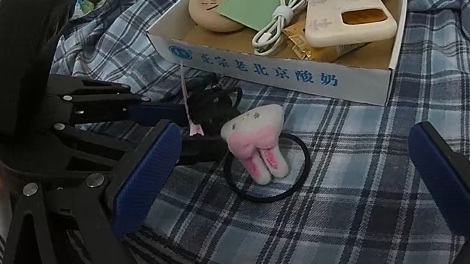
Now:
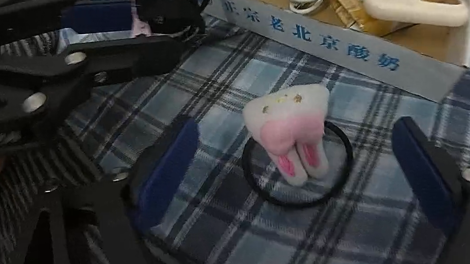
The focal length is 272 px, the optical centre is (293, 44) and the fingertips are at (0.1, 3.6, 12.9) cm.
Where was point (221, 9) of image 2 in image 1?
[200, 62]
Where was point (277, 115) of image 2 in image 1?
[242, 129]
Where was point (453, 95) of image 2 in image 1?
[399, 98]
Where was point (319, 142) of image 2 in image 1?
[275, 146]
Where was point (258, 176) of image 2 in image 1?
[236, 182]
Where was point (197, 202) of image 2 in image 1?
[191, 207]
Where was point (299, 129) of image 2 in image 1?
[257, 137]
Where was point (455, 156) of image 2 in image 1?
[403, 147]
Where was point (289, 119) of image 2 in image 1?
[250, 131]
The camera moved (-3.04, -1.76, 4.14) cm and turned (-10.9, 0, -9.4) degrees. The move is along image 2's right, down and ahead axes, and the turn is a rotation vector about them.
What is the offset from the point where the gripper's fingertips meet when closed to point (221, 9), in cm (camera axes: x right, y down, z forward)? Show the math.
Match in image 1: (200, 62)
Lens distortion: too large to triangulate
Depth ≈ 19.4 cm
Right of the camera ≈ -5.3 cm
Down from the camera ≈ -2.6 cm
Offset = (right, down, depth) − fingertips = (-5.3, -2.6, 19.4) − (0.1, 3.6, 12.9) = (-5.4, -6.2, 6.5) cm
Between the fingers? no
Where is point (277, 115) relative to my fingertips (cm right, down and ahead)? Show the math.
Match in image 1: (242, 129)
Lens distortion: small
With the camera's turn undone = (242, 129) rotated by (10.9, 0, 9.4) degrees = (235, 66)
Parallax in y = 66 − 115 = -49 px
Pixels from centre = 66 − 44 = 22 px
Depth = (focal length × move down − pixels from centre × move ahead) ÷ parallax = (272 × (-1.76) − 22 × 4.14) ÷ (-49) = (-478.72 − 91.08) ÷ (-49) = -569.8 ÷ (-49) = 11.6 cm
Right of the camera = (x − centre x) × depth ÷ focal length = (277 − 293) × 11.6 ÷ 272 = -0.7 cm
Down from the camera = (y − centre y) × depth ÷ focal length = (115 − 44) × 11.6 ÷ 272 = 3.0 cm
Offset = (right, down, depth) − fingertips = (-0.7, 3.0, 11.6) − (0.1, 3.6, 12.9) = (-0.8, -0.6, -1.3) cm
Between the fingers? yes
